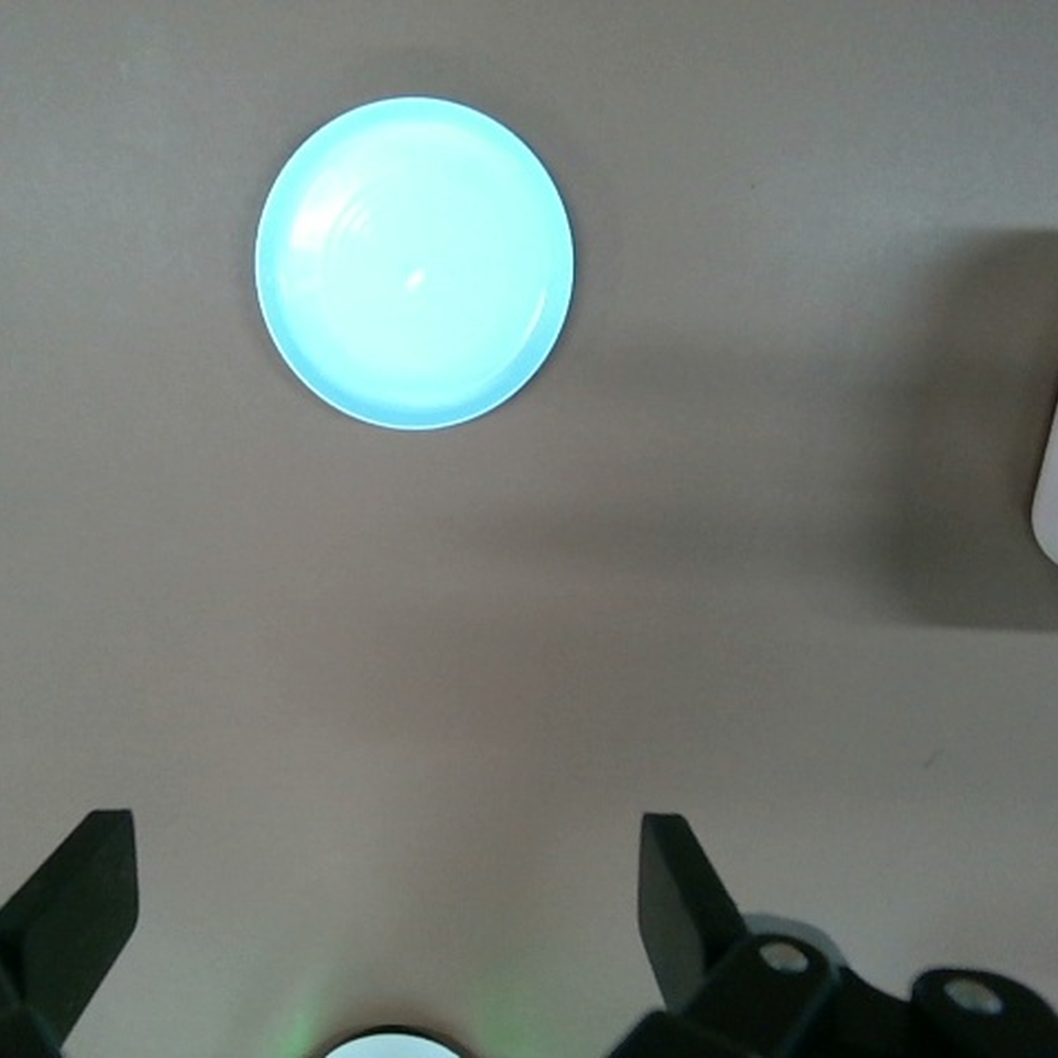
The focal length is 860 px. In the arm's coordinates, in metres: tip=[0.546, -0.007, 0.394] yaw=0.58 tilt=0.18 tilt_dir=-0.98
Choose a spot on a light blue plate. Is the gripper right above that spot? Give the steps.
Light blue plate: at (413, 230)
Where the gripper would land: (423, 472)
Offset right in the picture ≈ -0.002 m
Offset up in the picture ≈ 0.146 m
Picture right, in the arm's axes = (cos(yaw), sin(yaw)) = (cos(0.58), sin(0.58)) = (0.836, 0.548)
Picture up, in the arm's axes = (-sin(yaw), cos(yaw)) = (-0.548, 0.836)
Move = offset right × picture right + offset up × picture up = -0.002 × (0.836, 0.548) + 0.146 × (-0.548, 0.836) = (-0.082, 0.121) m
New position = tip + move = (0.546, -0.007) + (-0.082, 0.121) = (0.464, 0.114) m
Length of the move = √((-0.082)² + 0.121²) = 0.146 m
Lined up (within 0.02 m)? 0.146 ≥ 0.02, so no
